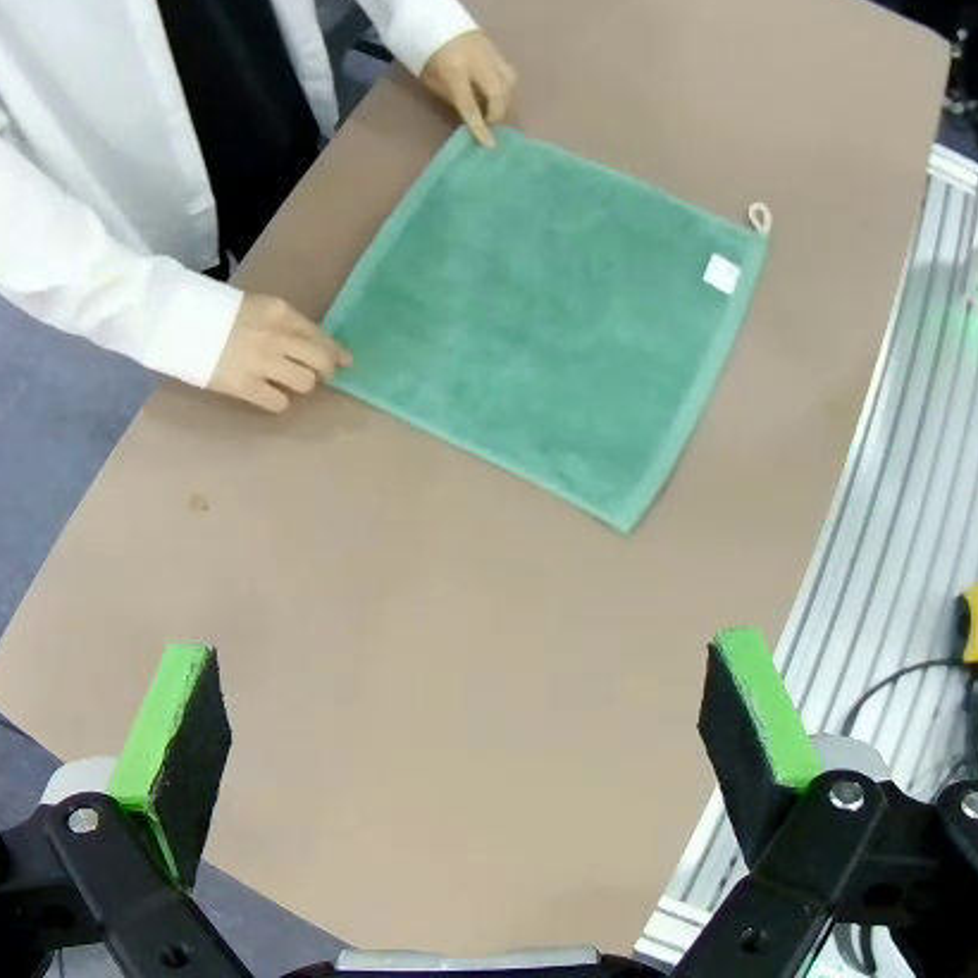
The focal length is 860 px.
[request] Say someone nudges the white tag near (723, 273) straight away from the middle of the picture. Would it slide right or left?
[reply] right
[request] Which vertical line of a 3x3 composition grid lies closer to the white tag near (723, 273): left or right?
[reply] right
